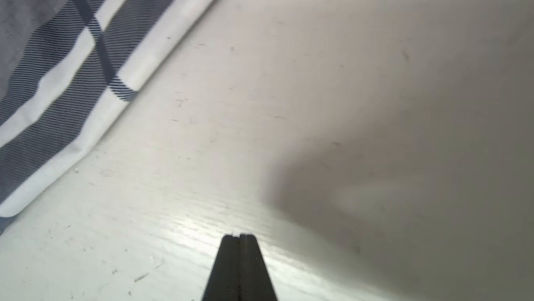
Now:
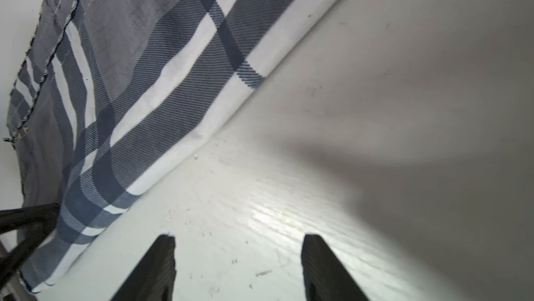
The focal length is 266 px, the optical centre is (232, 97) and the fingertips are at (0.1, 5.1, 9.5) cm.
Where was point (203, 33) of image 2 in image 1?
[82, 47]
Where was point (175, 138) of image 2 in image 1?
[52, 152]
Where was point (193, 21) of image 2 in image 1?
[73, 34]
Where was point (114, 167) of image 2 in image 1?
out of view
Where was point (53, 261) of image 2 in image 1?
out of view
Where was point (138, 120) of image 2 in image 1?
[13, 135]
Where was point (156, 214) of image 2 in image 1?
[35, 235]
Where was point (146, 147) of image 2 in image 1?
[20, 163]
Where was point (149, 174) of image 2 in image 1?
[22, 193]
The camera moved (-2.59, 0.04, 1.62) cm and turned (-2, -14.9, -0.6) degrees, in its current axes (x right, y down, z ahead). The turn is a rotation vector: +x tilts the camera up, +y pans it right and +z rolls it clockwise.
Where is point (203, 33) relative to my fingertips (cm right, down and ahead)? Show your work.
In image 1: (82, 47)
Lens distortion: small
Corrected for the turn = (82, 47) rotated by (2, 14.9, 0.6) degrees = (163, 42)
Parallax in x = 163 − 203 = -40 px
Pixels from centre = 163 − 232 = -69 px
Depth = (focal length × move right − pixels from centre × move ahead) / parallax = (266 × (-2.59) − (-69) × 1.62) / (-40) = (-688.94 − (-111.78)) / (-40) = -577.16 / (-40) = 14.4 cm
Right of the camera ≈ -1.6 cm
Down from the camera ≈ -3.2 cm
Offset = (right, down, depth) − fingertips = (-1.6, -3.2, 14.4) − (0.1, 5.1, 9.5) = (-1.7, -8.3, 4.9) cm
Between the fingers? no
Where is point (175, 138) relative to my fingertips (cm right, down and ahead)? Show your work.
In image 1: (52, 152)
Lens distortion: small
Corrected for the turn = (52, 152) rotated by (2, 14.9, 0.6) degrees = (140, 135)
Parallax in x = 140 − 175 = -35 px
Pixels from centre = 140 − 232 = -92 px
Depth = (focal length × move right − pixels from centre × move ahead) / parallax = (266 × (-2.59) − (-92) × 1.62) / (-35) = (-688.94 − (-149.04)) / (-35) = -539.9 / (-35) = 15.4 cm
Right of the camera = (x − centre x) × depth / focal length = (175 − 232) × 15.4 / 266 = -3.3 cm
Down from the camera = (y − centre y) × depth / focal length = (138 − 97) × 15.4 / 266 = 2.4 cm
Offset = (right, down, depth) − fingertips = (-3.3, 2.4, 15.4) − (0.1, 5.1, 9.5) = (-3.4, -2.7, 5.9) cm
Between the fingers? no
